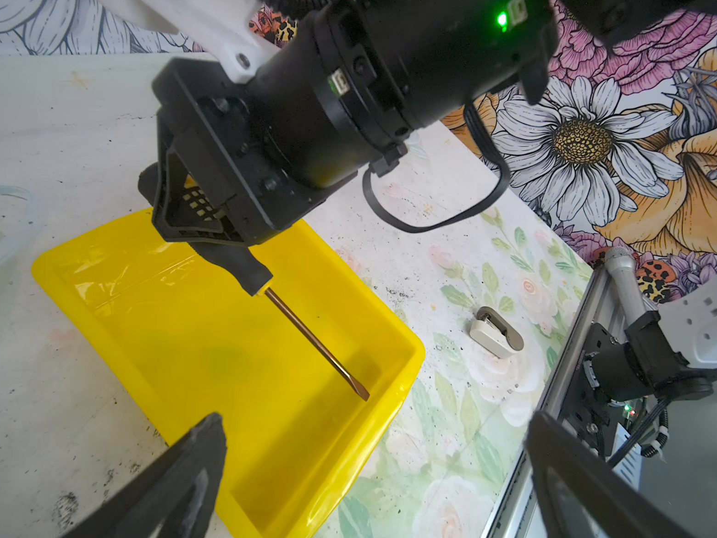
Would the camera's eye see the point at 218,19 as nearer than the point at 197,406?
Yes

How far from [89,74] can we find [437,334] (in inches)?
21.41

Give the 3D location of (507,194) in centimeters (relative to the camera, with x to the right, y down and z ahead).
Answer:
(30.9, -14.4, 61.2)

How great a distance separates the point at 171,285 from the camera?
1.010ft

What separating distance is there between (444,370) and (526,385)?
123 mm

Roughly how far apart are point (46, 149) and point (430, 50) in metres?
0.431

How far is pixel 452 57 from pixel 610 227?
684 millimetres

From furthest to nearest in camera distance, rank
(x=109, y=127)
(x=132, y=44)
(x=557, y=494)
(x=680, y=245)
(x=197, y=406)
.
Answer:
(x=680, y=245)
(x=132, y=44)
(x=109, y=127)
(x=197, y=406)
(x=557, y=494)

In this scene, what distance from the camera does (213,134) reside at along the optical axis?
0.111 metres

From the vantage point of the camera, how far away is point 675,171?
1.595 feet

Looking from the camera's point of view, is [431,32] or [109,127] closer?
[431,32]

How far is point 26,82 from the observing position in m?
0.379

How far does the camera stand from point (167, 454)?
7.9 cm

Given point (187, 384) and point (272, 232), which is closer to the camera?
point (272, 232)

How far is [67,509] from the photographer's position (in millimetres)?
220

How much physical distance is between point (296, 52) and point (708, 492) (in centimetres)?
67.4

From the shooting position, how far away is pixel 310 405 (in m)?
0.292

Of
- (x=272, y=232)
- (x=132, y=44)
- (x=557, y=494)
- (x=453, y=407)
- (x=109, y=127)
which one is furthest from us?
(x=132, y=44)

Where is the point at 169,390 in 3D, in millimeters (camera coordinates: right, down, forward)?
(-153, 92, 268)

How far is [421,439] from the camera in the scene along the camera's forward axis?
0.312m

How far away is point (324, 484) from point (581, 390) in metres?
0.381

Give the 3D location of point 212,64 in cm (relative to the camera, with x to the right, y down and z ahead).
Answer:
(-5.6, -7.4, 12.1)

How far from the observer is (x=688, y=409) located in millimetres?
466
